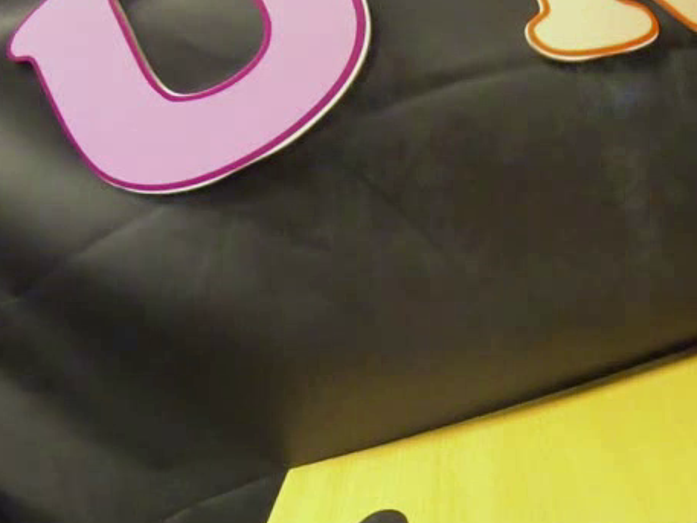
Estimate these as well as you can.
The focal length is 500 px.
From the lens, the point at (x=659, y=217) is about 14 inches away.
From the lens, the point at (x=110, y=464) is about 19 inches away.
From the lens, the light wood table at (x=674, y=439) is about 12 inches away.
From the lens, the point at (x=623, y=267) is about 14 inches away.
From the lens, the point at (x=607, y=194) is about 14 inches away.
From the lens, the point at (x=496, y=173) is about 14 inches away.
